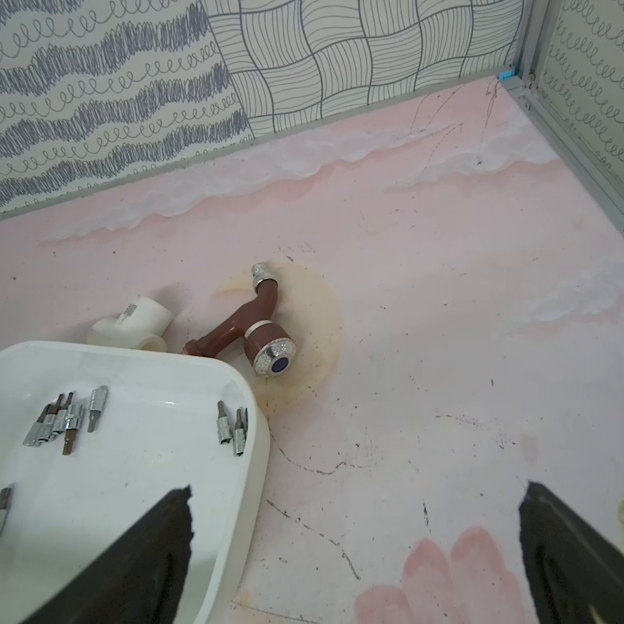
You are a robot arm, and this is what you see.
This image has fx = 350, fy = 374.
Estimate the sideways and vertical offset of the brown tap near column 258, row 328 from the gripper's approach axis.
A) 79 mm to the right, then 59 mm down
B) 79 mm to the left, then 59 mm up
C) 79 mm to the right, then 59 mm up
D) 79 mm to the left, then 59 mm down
D)
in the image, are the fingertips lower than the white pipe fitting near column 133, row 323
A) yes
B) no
A)
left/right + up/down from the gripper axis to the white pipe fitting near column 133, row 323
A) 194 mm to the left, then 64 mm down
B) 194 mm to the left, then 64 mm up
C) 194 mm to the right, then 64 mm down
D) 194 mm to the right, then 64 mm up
A)
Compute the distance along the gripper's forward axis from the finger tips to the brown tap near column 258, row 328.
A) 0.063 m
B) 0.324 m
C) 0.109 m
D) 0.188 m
D)
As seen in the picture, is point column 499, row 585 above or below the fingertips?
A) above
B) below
B)
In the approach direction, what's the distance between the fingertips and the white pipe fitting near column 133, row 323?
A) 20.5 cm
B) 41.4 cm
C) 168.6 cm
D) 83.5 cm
A)
